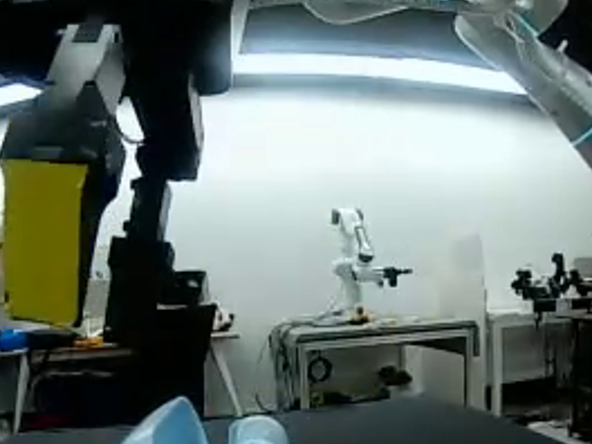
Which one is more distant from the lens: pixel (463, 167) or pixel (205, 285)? Pixel (463, 167)
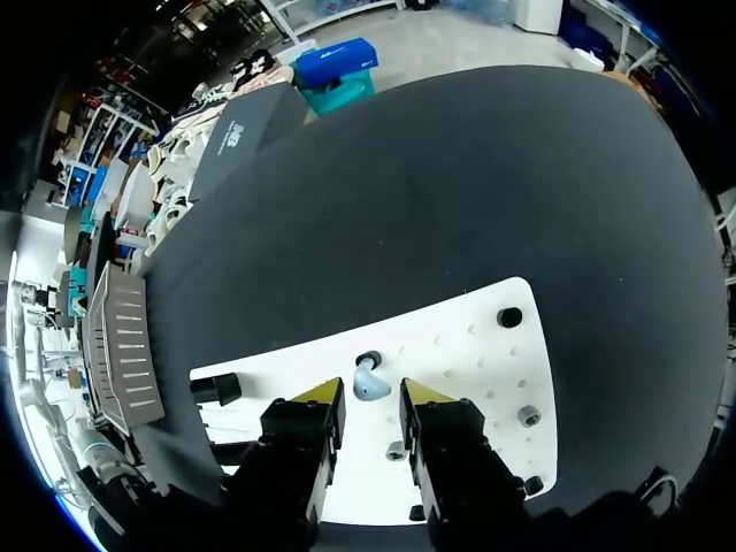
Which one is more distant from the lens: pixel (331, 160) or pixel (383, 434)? Pixel (331, 160)
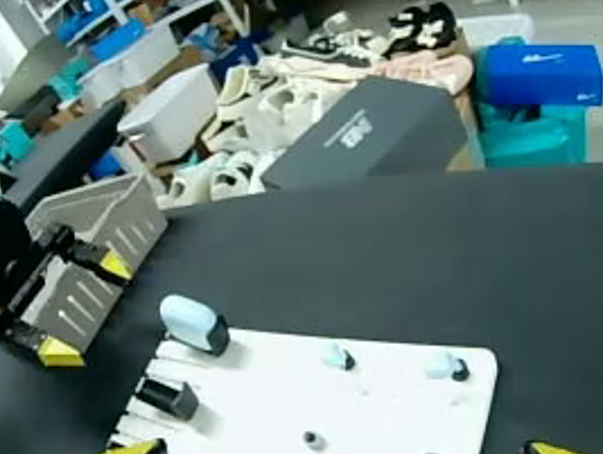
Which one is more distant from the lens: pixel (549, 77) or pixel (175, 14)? Pixel (175, 14)
